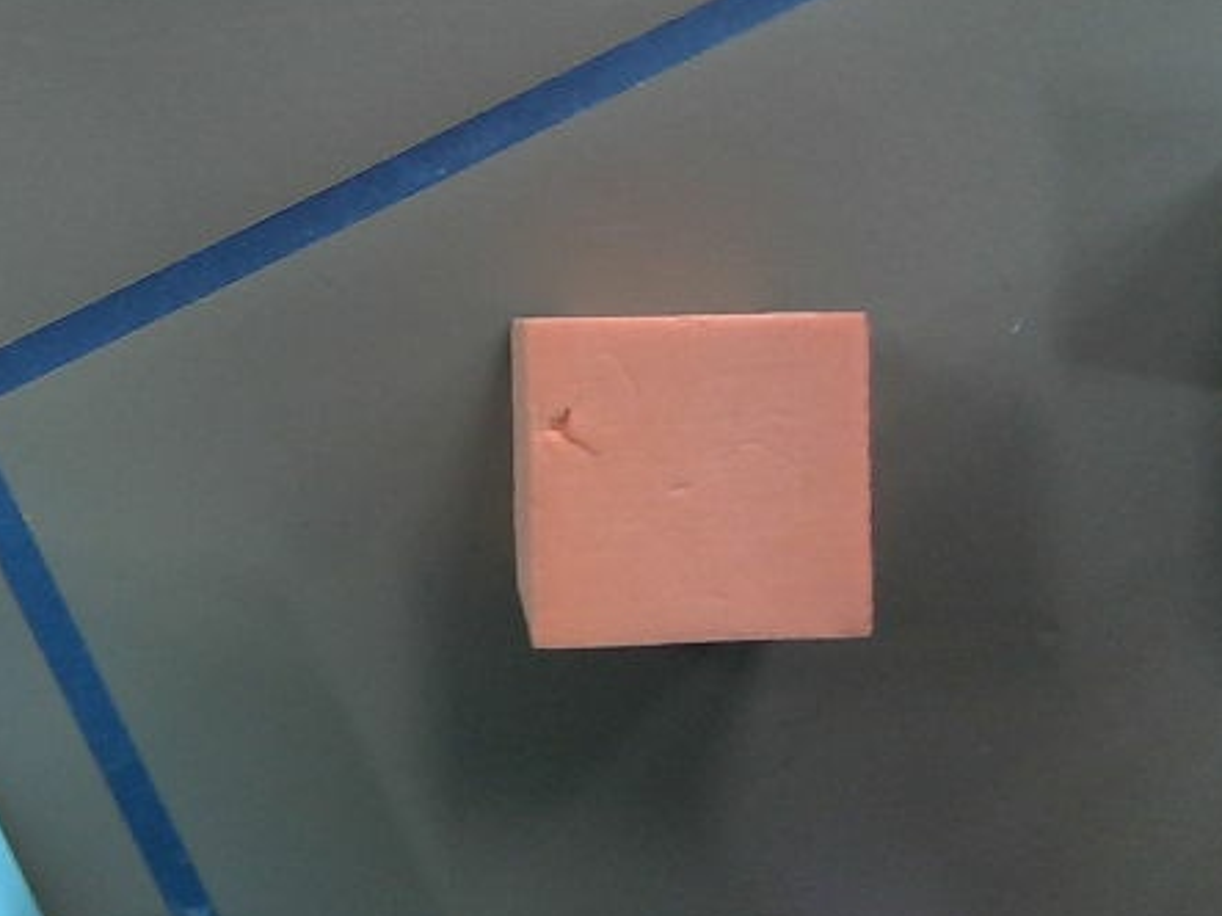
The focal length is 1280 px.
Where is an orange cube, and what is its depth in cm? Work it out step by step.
Position in the image: (690, 448)
Opposite edges: (517, 483), (868, 477)
Span in pixels = √((868 - 517)² + (483 - 477)²) = 351 px
True span ≈ 6.4 cm
Depth = focal length · true span / span in pixels = 1280 · 6.4 / 351 = 23.3 cm
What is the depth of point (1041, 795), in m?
0.30
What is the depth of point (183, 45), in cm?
29.3
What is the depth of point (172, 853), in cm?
29.9
